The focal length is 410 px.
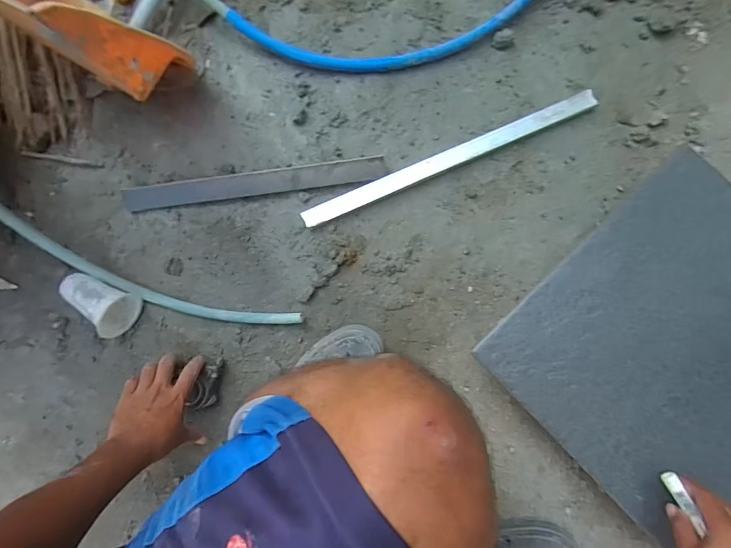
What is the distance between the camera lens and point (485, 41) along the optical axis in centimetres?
68.1

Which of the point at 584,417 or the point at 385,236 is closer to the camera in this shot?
the point at 584,417

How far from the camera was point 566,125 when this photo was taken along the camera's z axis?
0.658m

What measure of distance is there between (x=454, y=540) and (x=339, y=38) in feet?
2.282

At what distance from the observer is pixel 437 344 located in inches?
24.39

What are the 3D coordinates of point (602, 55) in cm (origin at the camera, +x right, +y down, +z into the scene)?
(39.1, -36.0, 67.6)

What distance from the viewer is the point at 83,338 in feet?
2.063

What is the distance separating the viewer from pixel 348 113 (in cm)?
65.1

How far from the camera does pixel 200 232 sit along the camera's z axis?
640mm

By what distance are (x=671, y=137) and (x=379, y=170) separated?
0.473 m

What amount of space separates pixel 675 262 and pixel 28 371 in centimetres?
93.2

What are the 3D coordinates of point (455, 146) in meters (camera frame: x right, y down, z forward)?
(0.141, -0.200, 0.646)

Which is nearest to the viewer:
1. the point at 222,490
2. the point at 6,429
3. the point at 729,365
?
the point at 222,490

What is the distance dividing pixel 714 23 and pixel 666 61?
3.89 inches

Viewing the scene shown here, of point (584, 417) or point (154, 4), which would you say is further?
point (154, 4)

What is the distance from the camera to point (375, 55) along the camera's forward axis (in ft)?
2.161

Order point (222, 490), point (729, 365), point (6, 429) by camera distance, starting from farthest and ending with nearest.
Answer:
point (6, 429) → point (729, 365) → point (222, 490)

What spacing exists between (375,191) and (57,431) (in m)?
0.604

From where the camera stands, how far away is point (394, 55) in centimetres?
65.3

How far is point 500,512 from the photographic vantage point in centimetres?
58.0

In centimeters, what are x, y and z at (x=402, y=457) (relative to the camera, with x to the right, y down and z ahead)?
(1.7, 8.1, 18.1)

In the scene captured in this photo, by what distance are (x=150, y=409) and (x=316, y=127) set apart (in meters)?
0.471
